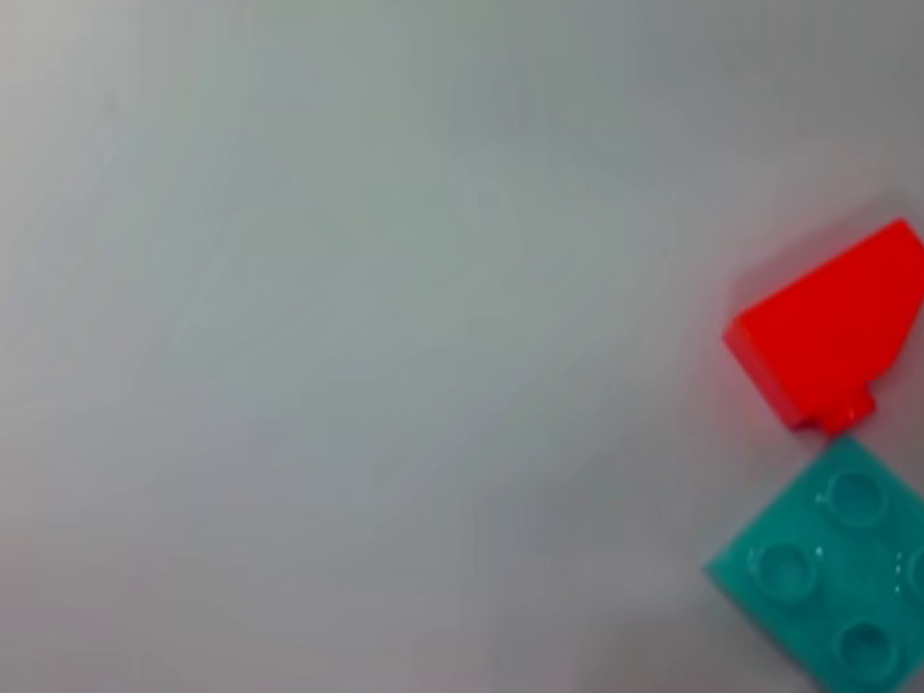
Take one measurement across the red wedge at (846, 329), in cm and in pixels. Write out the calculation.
True size ≈ 1.8 cm
Edge pixels: (812, 271), (876, 378)
Size in pixels = √((876 - 812)² + (378 - 271)²) = 125 px
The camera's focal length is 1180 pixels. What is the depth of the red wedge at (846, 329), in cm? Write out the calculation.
Distance from the camera = focal length × true size / size in pixels = 1180 × 1.8 / 125 = 17.0 cm
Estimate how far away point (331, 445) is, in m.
0.20
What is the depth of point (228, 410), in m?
0.21
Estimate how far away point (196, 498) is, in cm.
20.2
